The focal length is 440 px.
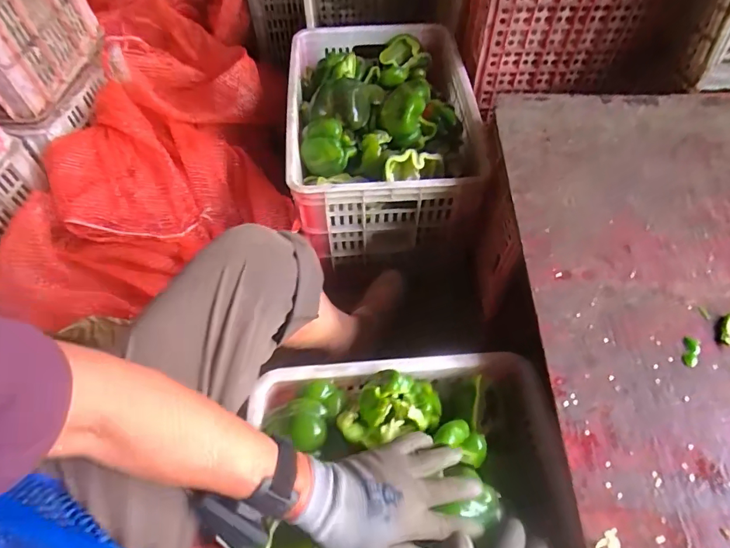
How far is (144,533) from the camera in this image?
1.238ft

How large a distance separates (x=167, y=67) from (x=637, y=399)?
1163mm

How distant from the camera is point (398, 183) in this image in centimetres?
73.7

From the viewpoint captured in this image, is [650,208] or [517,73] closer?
[650,208]

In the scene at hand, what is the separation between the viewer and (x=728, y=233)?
0.581 metres

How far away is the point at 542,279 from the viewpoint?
21.42 inches

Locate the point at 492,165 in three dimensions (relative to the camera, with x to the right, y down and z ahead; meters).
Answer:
(0.212, -0.181, 0.733)

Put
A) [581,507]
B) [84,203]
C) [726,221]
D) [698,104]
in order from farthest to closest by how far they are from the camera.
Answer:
[84,203] → [698,104] → [726,221] → [581,507]

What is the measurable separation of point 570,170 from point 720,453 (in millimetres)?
406

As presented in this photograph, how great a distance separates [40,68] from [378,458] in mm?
1008

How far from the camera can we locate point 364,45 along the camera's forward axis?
3.555 feet

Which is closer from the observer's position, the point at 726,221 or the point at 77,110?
the point at 726,221

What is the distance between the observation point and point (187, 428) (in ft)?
1.102

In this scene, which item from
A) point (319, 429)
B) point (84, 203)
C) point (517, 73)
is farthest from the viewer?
point (517, 73)

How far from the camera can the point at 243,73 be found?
1.030 metres

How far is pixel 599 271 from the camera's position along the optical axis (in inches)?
21.87

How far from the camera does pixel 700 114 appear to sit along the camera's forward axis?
71.2 cm

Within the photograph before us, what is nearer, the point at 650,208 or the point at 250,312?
the point at 250,312

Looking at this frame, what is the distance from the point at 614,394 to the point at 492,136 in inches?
18.33

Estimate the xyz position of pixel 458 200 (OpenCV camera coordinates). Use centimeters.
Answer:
(16.7, -13.1, 78.5)

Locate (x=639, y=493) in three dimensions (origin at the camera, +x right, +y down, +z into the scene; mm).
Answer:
(257, 206, 413)

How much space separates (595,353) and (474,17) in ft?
2.598

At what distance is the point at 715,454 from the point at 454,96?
0.782 m
